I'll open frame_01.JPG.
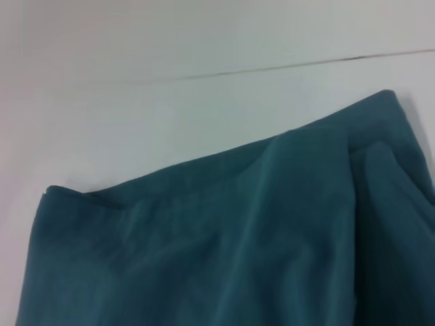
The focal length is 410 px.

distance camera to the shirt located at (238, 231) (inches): 10
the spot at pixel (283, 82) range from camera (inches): 13
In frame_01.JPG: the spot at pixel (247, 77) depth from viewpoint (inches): 13
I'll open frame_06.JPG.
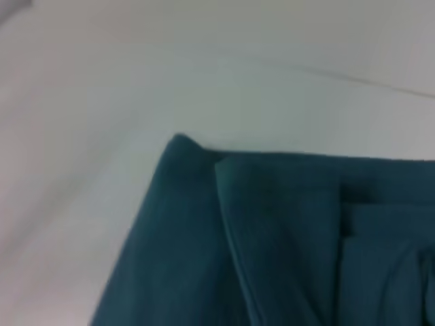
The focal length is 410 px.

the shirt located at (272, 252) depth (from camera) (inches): 12
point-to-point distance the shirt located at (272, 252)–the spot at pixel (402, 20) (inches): 10
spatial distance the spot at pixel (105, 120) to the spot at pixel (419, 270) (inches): 14
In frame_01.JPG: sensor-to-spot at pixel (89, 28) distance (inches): 19
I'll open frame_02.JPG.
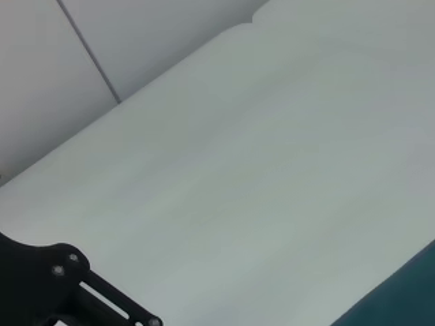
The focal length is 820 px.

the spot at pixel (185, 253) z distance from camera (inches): 23
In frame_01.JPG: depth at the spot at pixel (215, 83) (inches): 14
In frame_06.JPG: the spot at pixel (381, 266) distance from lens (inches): 11
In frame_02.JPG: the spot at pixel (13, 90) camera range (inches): 32
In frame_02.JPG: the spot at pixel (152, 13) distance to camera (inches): 34
